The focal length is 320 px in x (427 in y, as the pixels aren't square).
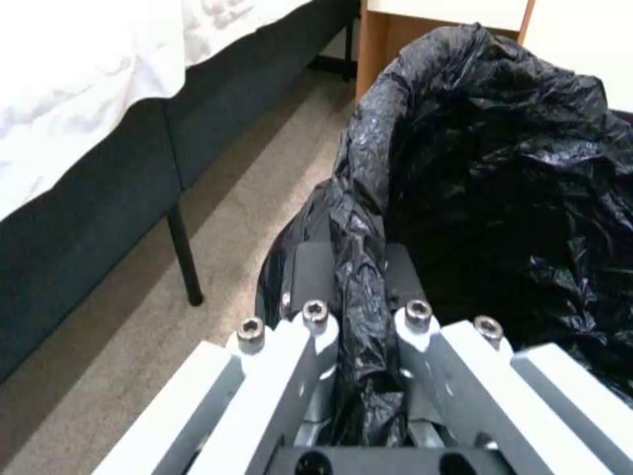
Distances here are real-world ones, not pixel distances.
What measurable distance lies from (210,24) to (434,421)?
1.388ft

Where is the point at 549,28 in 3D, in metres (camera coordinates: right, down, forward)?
(0.723, -0.486, 0.986)

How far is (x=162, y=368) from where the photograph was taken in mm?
534

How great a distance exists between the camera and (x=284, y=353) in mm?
80

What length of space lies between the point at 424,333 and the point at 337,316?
25 millimetres

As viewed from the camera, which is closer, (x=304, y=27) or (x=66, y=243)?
(x=66, y=243)

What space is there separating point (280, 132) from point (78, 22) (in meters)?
0.793

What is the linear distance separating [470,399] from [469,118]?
5.17 inches

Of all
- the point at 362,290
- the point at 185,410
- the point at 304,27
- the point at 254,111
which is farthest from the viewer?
the point at 304,27

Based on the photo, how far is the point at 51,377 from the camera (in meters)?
0.520

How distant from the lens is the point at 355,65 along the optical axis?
1.298m

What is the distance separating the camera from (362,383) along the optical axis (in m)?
0.085

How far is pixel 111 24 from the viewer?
0.892 ft

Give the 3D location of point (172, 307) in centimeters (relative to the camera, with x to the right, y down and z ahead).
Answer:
(-27.4, 9.9, 61.2)

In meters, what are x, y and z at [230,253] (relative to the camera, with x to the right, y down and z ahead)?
(-0.186, 0.025, 0.699)

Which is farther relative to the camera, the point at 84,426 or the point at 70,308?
the point at 84,426

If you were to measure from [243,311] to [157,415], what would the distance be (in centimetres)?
55.4

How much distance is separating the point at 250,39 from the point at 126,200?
0.312 m

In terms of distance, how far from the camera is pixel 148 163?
1.368ft

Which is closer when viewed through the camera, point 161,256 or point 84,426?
point 84,426

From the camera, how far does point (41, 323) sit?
32.7cm

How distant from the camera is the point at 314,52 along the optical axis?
0.873 m

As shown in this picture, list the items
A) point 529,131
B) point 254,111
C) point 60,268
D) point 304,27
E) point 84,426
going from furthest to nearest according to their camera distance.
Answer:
point 304,27
point 254,111
point 84,426
point 60,268
point 529,131
